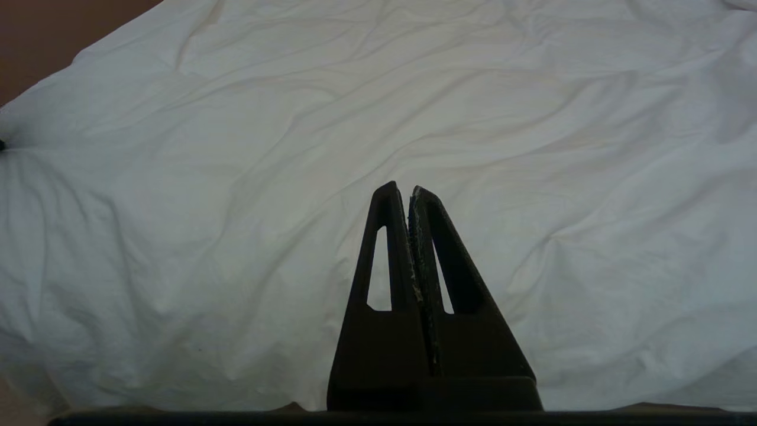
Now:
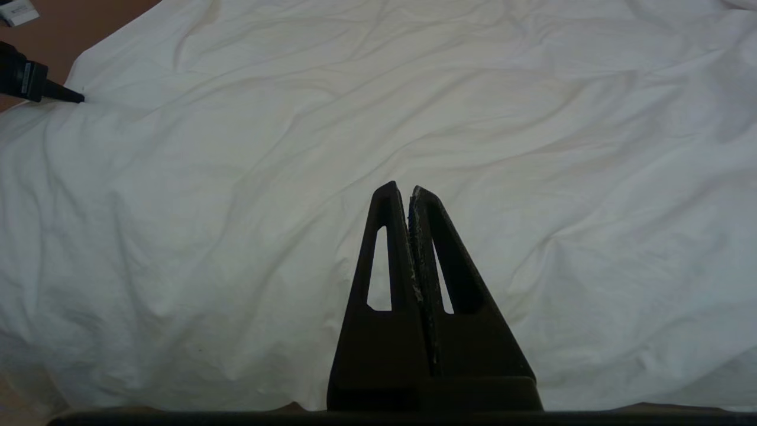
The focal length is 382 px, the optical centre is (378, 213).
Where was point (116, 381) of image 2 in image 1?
[116, 381]
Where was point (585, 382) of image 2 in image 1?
[585, 382]
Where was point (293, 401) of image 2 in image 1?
[293, 401]
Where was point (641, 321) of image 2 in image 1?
[642, 321]
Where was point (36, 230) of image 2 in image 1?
[36, 230]
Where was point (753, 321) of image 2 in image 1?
[753, 321]
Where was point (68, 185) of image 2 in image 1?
[68, 185]
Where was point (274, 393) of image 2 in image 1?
[274, 393]
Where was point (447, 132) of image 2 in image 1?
[447, 132]
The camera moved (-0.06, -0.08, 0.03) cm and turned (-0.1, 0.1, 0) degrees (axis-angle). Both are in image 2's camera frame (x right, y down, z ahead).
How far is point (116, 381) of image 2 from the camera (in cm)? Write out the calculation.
In image 1: (116, 381)
Lens distortion: small
Without the rotation = (116, 381) rotated by (0.1, -0.1, 0) degrees = (115, 380)
Shift in x = 115 − 116 = -1 px, too small to triangulate
Depth by eye ≈ 45.6 cm
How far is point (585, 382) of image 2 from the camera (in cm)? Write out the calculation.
In image 1: (585, 382)
Lens distortion: small
Without the rotation = (585, 382) rotated by (0.1, -0.1, 0) degrees = (584, 381)
Shift in x = 584 − 585 = -1 px, too small to triangulate
Depth by eye ≈ 36.3 cm
